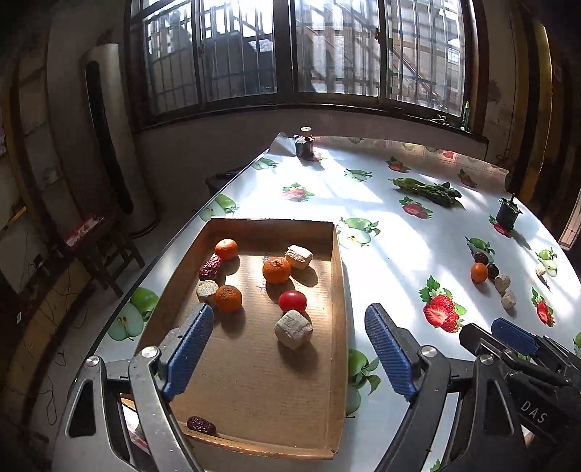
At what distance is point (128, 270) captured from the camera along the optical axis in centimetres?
132.0

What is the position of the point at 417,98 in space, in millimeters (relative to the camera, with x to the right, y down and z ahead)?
(810, -921, 1017)

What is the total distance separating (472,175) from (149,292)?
925 millimetres

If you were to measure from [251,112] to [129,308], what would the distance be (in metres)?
1.356

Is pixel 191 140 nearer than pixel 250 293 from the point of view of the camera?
No

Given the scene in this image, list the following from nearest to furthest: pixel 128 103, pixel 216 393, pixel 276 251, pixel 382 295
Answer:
1. pixel 216 393
2. pixel 382 295
3. pixel 276 251
4. pixel 128 103

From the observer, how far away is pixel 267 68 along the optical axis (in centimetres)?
118.9

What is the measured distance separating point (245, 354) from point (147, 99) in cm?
220.1

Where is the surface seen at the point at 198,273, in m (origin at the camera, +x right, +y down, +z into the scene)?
(-0.132, 0.042, 0.304)

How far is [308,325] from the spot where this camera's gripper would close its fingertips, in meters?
0.094

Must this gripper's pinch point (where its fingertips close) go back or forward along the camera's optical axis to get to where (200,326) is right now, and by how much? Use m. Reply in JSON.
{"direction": "back", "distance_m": 0.033}

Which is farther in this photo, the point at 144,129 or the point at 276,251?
the point at 144,129

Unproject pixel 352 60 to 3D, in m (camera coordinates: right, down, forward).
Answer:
(0.391, -1.135, 0.991)

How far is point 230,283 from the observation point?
289 millimetres

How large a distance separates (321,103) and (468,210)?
112.8 centimetres

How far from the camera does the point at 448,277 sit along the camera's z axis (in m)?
0.275

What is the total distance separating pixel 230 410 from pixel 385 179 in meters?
0.584

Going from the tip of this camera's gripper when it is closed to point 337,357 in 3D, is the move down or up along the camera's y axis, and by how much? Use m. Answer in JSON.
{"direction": "down", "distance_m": 0.076}

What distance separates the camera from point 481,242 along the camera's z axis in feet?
1.082

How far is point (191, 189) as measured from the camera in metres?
1.709

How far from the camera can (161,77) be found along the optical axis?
1.299 meters

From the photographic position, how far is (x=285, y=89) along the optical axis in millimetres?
1204

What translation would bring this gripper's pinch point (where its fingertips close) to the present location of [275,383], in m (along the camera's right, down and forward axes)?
(-0.013, 0.101, 0.057)

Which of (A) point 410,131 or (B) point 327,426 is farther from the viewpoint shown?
(A) point 410,131

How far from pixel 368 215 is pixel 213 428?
0.410 meters

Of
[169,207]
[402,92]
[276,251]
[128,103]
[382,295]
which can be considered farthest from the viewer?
[169,207]

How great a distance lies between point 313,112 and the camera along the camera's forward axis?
115.6cm
